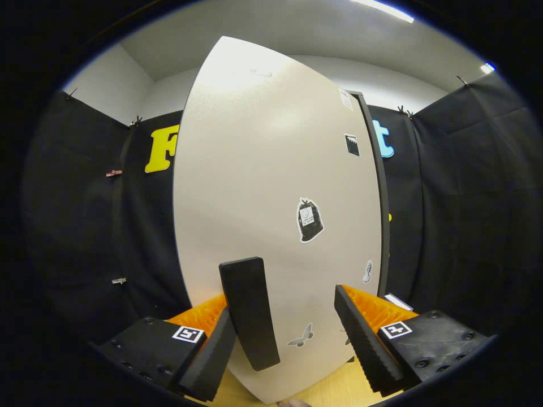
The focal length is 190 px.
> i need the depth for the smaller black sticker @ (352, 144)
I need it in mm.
Estimated at 280 mm.
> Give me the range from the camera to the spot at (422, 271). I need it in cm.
It's about 76.1 cm away.
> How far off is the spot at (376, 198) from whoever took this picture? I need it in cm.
Its depth is about 31.4 cm.
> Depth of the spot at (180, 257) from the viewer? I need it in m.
I'd say 0.115 m.
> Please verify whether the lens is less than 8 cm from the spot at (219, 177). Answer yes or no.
no
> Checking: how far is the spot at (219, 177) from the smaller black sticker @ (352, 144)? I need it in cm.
It comes to 24.1 cm.
